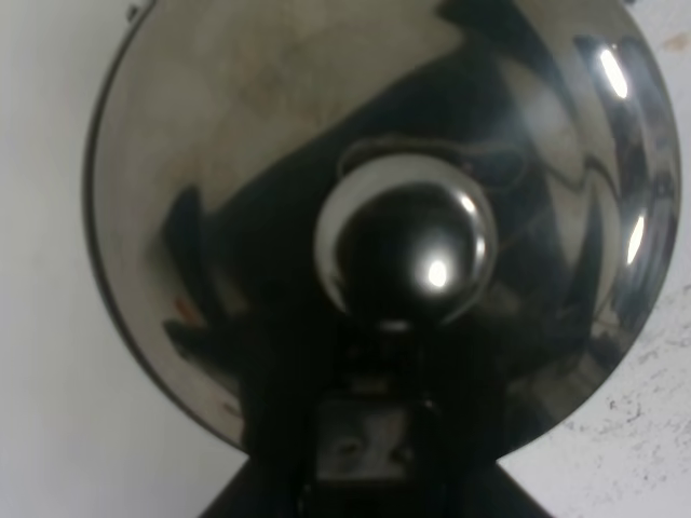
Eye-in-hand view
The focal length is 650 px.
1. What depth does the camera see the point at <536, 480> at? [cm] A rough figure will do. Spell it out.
Twenty-three centimetres
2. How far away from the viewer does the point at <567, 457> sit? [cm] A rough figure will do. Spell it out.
Twenty-three centimetres
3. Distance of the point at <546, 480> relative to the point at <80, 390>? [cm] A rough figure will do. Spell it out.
Seventeen centimetres
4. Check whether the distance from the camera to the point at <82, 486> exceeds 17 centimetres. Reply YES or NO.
YES
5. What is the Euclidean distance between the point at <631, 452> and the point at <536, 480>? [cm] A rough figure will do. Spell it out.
Three centimetres
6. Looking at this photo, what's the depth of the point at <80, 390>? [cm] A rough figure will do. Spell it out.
Twenty-three centimetres
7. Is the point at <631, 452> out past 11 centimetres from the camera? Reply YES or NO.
YES
